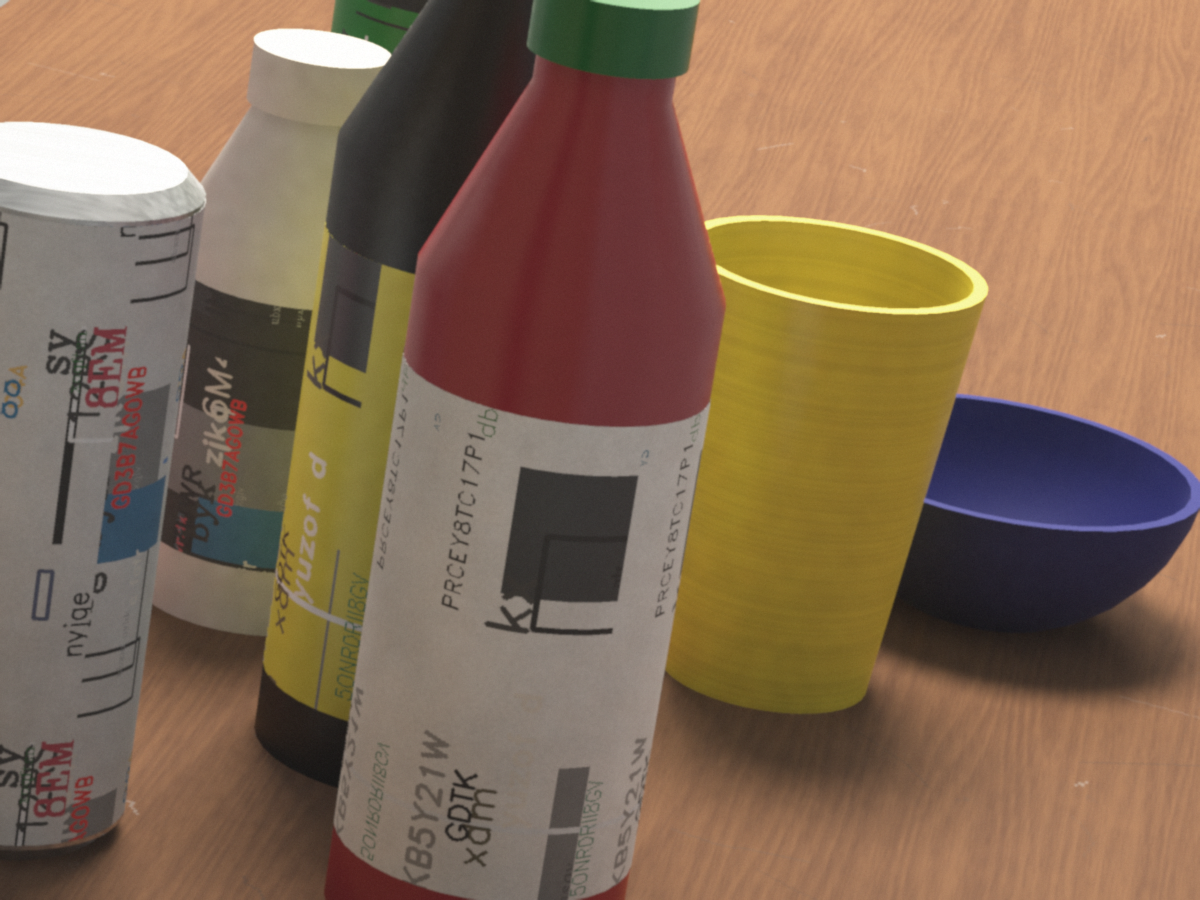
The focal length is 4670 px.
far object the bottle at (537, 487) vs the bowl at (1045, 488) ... The bowl.
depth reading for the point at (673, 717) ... 1019 mm.
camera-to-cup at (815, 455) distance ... 1005 mm.
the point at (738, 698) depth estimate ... 1031 mm.
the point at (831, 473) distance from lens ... 1007 mm.
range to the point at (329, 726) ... 950 mm.
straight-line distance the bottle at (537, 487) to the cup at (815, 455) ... 167 mm.
